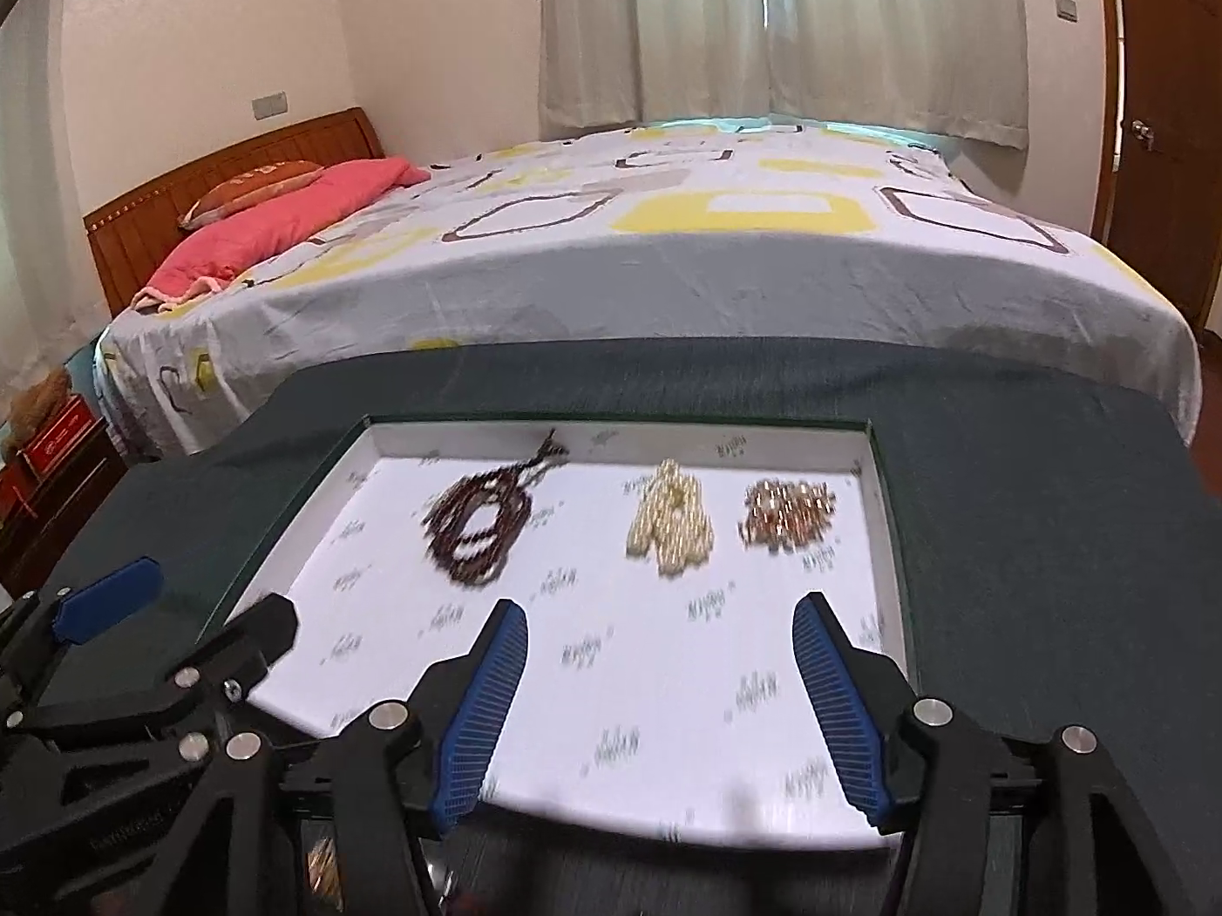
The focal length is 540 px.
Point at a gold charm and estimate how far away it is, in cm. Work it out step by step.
Location: (670, 518)
Opposite edges: (639, 507), (712, 534)
Span in the image = sqrt((712 - 639)^2 + (534 - 507)^2) = 78 px
Actual span: about 3.9 cm
Distance from the camera = focal length * actual span / span in the image = 540 * 3.9 / 78 = 27.0 cm
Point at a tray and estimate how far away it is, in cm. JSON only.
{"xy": [661, 711], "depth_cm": 19.7}
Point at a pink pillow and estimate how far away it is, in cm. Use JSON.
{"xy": [297, 223], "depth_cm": 98.7}
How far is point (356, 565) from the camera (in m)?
0.270
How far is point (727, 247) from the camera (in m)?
0.432
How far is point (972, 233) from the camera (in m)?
0.433
